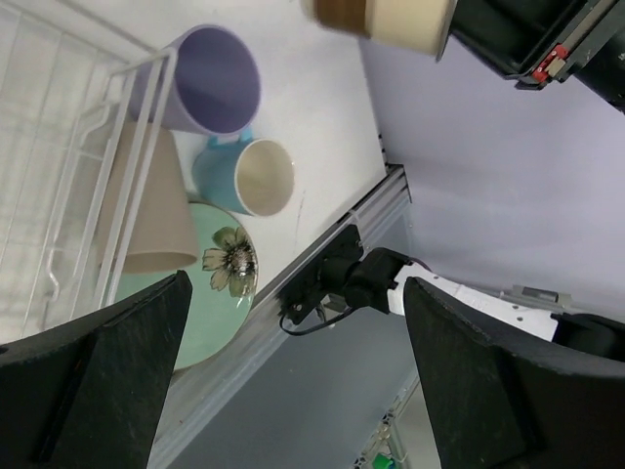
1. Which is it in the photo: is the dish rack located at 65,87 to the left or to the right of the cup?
Left
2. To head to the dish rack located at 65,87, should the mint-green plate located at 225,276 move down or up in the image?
Up
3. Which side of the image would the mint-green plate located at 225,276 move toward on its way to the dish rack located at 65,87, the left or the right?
Left
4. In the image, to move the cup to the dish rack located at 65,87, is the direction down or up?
Up
